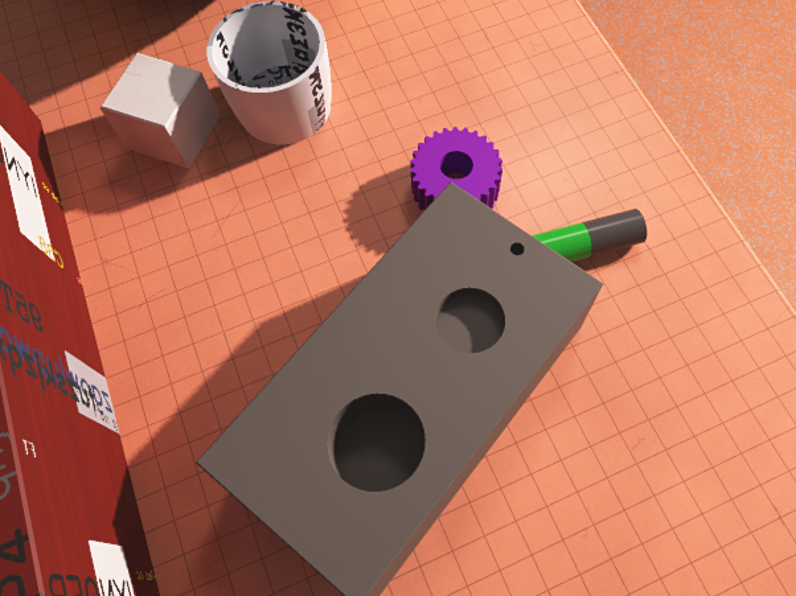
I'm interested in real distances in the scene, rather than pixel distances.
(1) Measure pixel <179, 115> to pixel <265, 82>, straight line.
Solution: 2 inches
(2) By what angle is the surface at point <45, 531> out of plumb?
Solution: 0 degrees
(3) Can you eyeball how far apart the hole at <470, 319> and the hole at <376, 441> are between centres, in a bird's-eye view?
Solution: 2 inches
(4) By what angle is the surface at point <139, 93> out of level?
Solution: 0 degrees
